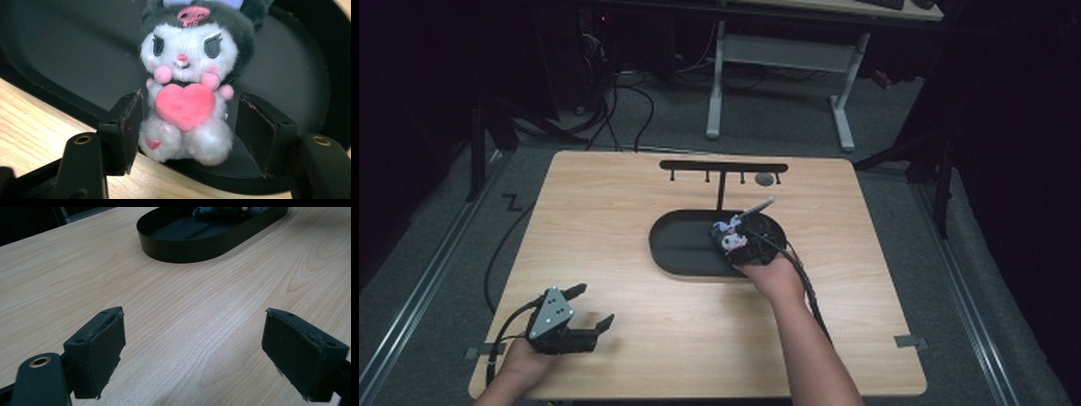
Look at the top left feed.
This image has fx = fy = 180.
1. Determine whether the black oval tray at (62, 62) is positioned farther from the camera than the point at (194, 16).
yes
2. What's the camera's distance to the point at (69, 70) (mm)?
149 mm
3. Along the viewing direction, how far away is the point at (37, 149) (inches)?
5.5 in
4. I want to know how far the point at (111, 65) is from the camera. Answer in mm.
148 mm
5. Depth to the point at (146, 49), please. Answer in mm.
109 mm
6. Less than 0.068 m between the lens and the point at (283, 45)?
no
